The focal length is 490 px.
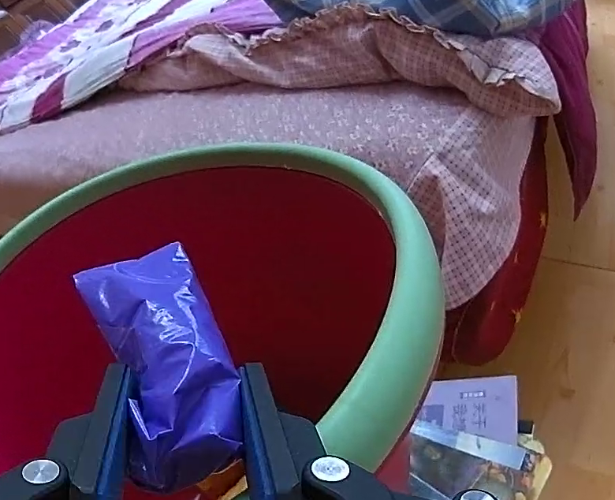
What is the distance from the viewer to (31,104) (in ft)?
3.688

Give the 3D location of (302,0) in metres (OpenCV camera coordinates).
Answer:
(0.007, -0.286, 0.514)

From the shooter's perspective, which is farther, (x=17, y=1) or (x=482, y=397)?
(x=17, y=1)

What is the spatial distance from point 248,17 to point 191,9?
0.654 meters

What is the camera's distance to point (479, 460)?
0.334m

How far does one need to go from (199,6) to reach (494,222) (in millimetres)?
1036

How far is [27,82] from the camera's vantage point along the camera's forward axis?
140.0 cm

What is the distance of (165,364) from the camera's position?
0.110 meters

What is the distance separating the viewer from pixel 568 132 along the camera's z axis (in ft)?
1.869

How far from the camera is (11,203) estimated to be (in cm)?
102.7

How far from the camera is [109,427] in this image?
0.277ft

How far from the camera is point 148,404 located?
0.103 m

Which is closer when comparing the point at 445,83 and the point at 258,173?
the point at 258,173

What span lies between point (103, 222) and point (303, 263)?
12.3 centimetres

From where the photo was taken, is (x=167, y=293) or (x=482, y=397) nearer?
(x=167, y=293)

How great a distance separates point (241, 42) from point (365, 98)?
231mm

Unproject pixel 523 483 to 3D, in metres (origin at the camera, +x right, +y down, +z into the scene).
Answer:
(0.170, 0.166, 0.307)
